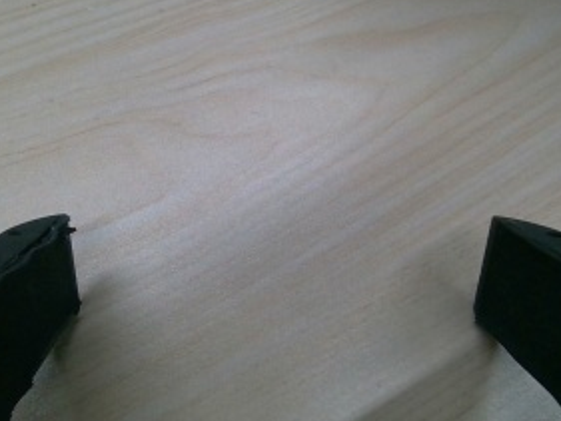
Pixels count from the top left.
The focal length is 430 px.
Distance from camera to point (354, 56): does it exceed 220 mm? no
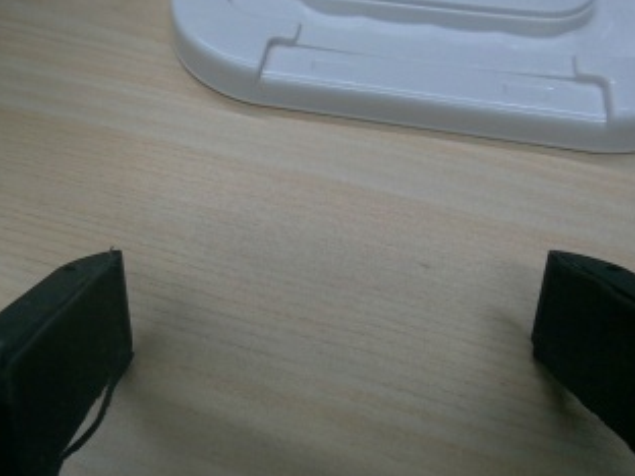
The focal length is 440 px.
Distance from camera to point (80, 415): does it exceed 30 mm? yes
